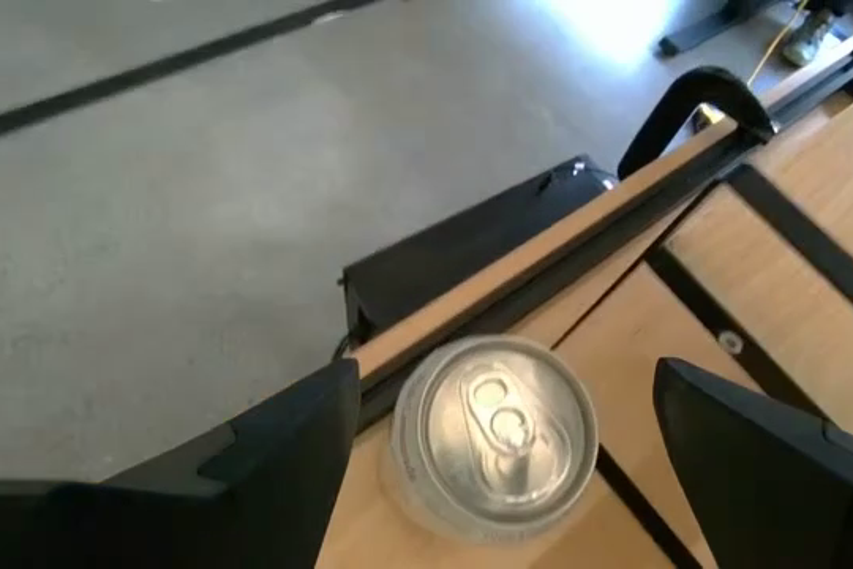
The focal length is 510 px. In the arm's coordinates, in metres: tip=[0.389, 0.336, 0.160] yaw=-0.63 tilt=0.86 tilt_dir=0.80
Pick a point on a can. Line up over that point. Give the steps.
Can: at (495, 430)
Spot straight below the gripper: (468, 424)
Offset right in the picture ≈ 0.008 m
Offset up in the picture ≈ -0.001 m
Picture right, in the arm's axes = (cos(yaw), sin(yaw)) = (cos(-0.63), sin(-0.63)) = (0.808, -0.589)
Picture up, in the arm's axes = (-sin(yaw), cos(yaw)) = (0.589, 0.808)
Move = offset right × picture right + offset up × picture up = 0.008 × (0.808, -0.589) + (-0.001) × (0.589, 0.808) = (0.006, -0.006) m
Goal = tip + move = (0.389, 0.336) + (0.006, -0.006) = (0.395, 0.330) m
Length of the move = √(0.006² + (-0.006)²) = 0.008 m
Lined up already (within 0.02 m)? 0.008 < 0.02, so yes
